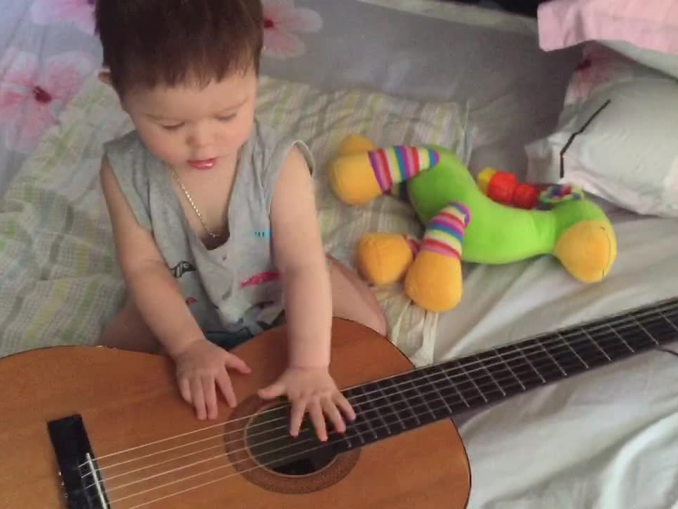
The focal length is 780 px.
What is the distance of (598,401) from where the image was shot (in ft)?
2.95

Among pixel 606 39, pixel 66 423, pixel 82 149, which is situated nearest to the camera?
pixel 66 423

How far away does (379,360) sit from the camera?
2.82 ft

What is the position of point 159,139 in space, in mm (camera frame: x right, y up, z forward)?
(-166, 106, 725)

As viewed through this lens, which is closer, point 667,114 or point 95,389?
point 95,389

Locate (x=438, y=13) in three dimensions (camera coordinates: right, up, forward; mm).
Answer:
(195, 474, 1548)

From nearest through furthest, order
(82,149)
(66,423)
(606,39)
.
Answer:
(66,423) → (606,39) → (82,149)

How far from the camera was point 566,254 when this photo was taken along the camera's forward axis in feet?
3.44

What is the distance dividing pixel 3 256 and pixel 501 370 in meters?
0.67

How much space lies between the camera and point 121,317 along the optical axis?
3.16 ft

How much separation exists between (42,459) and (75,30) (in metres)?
0.97

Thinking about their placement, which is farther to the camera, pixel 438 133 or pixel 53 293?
pixel 438 133

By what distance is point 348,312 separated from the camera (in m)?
0.97

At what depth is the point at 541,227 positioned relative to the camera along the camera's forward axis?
3.50ft

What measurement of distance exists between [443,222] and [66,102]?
0.69m

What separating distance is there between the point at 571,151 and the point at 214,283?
1.78 feet

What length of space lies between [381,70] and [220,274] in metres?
0.68

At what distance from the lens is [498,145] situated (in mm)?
1281

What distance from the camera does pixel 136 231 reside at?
34.0 inches

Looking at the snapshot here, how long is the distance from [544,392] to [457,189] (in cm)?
31

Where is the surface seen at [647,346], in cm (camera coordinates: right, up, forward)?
(36, -11, 91)

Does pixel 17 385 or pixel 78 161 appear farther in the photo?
pixel 78 161

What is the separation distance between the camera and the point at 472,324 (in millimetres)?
1012
